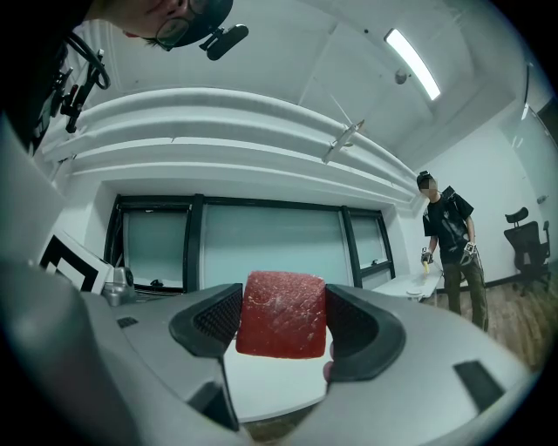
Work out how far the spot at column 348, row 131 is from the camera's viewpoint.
77.0 centimetres
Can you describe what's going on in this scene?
A gripper with dark jaws holds a reddish, block-shaped object in front of the camera. Behind it is a white-walled room with dark-framed windows and large pale pipes or ducts running near the ceiling. One person stands on the right near a white table, and part of another person's head shows at the top left.
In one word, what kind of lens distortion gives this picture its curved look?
Fisheye
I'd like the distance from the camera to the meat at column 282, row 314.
8.0 centimetres
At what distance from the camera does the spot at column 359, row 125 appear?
80.7 centimetres
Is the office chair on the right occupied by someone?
No, it's empty.
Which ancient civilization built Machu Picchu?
The Inca
